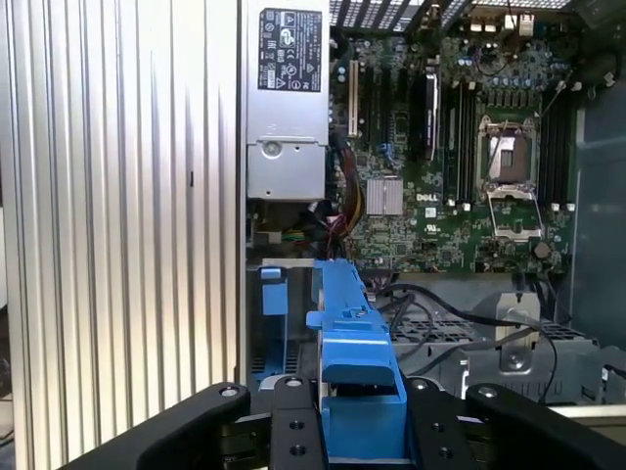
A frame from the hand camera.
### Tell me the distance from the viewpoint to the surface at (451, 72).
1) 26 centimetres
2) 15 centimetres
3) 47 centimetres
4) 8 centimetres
3)

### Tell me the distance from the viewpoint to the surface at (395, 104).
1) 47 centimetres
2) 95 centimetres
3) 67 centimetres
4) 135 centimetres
1)

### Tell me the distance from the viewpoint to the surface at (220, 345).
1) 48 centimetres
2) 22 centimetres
1)

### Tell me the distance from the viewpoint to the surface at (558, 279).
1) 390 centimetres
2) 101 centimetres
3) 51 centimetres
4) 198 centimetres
3)

